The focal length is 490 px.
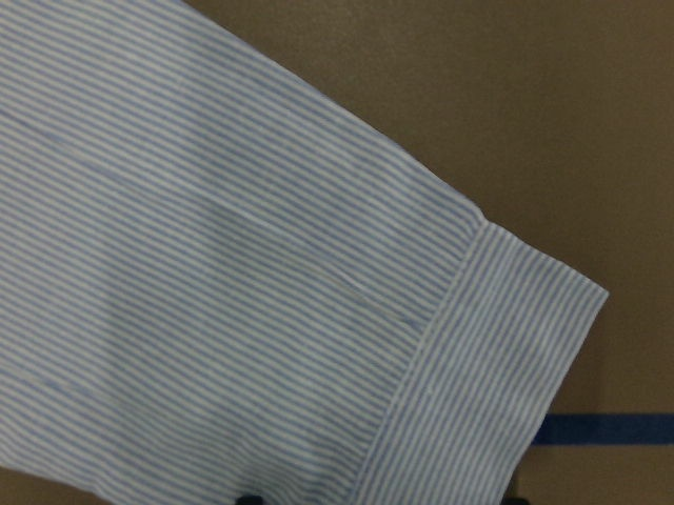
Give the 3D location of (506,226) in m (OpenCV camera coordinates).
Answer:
(0.049, -0.007, 0.142)

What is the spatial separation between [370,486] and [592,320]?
82 millimetres

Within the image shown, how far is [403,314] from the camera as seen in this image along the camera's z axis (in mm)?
145

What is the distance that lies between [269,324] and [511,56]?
10.5 cm

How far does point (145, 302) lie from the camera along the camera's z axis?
0.470ft

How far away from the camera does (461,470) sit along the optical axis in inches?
5.66

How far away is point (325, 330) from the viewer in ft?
0.48

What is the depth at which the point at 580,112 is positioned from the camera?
5.54 inches

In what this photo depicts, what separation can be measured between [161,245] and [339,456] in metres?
0.08

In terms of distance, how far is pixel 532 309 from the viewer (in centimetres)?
14.4

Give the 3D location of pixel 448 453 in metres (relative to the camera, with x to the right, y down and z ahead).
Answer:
(0.032, 0.060, 0.144)

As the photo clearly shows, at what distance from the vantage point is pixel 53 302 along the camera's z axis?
143 mm

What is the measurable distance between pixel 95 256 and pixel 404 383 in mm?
99

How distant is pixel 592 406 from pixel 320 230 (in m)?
0.10

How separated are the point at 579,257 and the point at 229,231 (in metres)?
0.10

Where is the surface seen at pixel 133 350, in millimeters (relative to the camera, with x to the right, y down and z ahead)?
(-60, 29, 143)

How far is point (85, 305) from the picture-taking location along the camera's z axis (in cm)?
14.3

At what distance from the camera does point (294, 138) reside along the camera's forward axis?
0.14 meters
